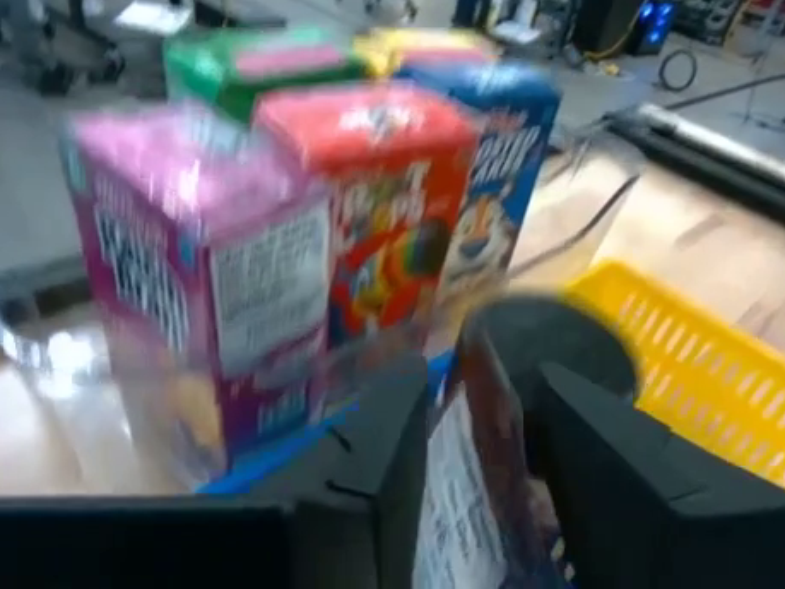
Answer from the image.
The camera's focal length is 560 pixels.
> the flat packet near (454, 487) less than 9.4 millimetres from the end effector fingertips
No.
